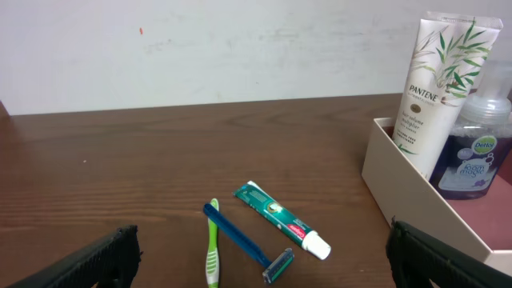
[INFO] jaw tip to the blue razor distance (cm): 17
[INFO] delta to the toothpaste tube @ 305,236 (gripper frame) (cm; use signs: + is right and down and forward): [5, 13, 13]
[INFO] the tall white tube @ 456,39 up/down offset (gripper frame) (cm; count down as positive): -6
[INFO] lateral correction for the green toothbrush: left
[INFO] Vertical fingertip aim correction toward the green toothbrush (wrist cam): down
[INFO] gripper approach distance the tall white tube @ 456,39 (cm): 17
